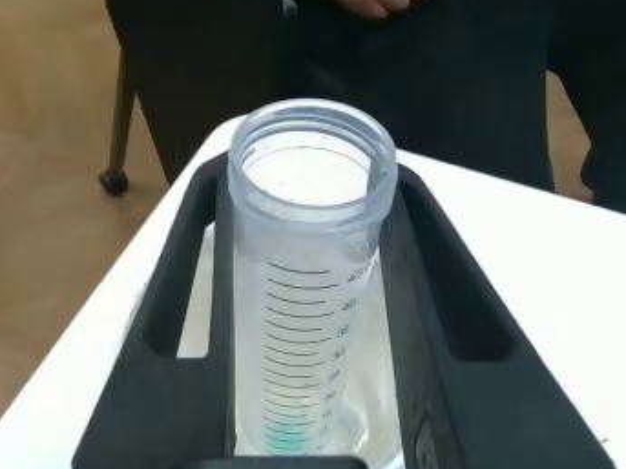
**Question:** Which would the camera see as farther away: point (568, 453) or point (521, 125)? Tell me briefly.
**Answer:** The farther one is point (521, 125).

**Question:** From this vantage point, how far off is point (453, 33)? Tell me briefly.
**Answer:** 60.9 cm, roughly.

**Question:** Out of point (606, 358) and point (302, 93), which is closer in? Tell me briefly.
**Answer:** It looks like point (606, 358) is nearer.

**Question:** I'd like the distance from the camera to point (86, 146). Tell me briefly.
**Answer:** It's 130.3 cm away.

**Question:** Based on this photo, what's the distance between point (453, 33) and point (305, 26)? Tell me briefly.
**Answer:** Estimated: 15.3 cm.

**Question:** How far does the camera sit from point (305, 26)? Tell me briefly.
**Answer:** It's roughly 58.2 cm from the lens.

